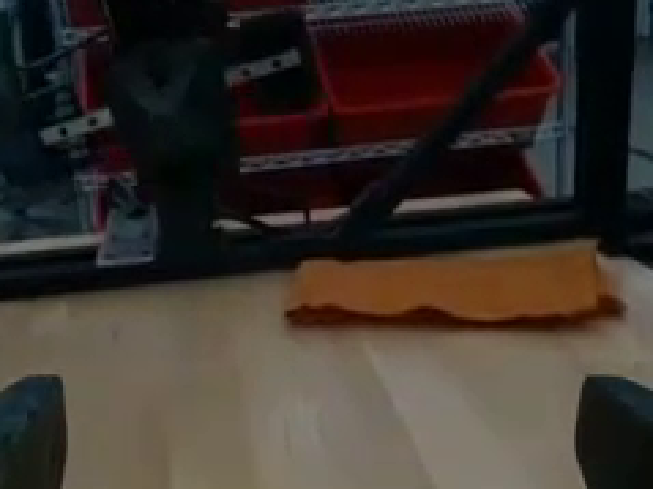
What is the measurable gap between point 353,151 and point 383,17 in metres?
0.373

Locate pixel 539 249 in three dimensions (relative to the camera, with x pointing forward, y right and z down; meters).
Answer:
(0.776, 0.180, 0.005)

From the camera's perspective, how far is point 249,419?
511 mm

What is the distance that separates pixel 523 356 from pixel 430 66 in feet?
6.122

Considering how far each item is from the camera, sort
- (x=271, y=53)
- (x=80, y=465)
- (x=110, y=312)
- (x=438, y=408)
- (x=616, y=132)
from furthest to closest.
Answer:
(x=616, y=132) → (x=110, y=312) → (x=271, y=53) → (x=438, y=408) → (x=80, y=465)

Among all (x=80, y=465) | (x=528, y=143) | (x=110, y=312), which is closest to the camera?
(x=80, y=465)

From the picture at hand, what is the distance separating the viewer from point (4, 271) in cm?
74.9

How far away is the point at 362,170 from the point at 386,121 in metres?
0.136

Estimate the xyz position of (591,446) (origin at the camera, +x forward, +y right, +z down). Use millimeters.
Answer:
(108, 31, 24)

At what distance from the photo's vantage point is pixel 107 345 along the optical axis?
625mm

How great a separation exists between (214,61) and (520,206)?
1.285ft

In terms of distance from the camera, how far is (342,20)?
7.405 ft

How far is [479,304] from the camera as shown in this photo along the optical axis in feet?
2.108

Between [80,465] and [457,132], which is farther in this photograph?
[457,132]

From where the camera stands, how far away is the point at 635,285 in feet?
2.253

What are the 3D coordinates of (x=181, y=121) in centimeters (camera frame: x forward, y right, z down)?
(50.2, -8.4, -7.0)

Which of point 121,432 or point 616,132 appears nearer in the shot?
point 121,432

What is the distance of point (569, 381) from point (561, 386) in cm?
1.0

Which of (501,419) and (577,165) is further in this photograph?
(577,165)

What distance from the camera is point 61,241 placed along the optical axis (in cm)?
83.7

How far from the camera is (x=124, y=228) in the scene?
82.2cm

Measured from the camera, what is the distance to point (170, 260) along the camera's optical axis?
29.62 inches

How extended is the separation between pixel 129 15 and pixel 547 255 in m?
0.380
